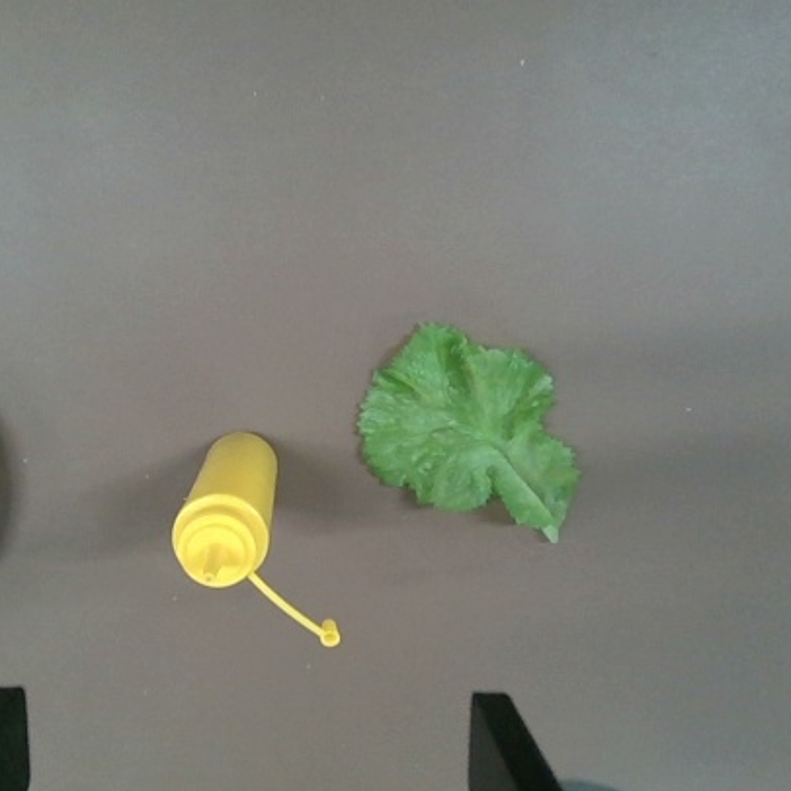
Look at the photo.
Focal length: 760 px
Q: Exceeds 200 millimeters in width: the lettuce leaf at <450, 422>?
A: No.
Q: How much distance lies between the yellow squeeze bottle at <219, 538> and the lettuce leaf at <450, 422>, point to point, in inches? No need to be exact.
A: The distance is about 8 inches.
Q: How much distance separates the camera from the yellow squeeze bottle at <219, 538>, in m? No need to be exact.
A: It's about 0.36 meters away.
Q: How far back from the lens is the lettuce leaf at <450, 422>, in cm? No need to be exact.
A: Close to 49 centimeters.
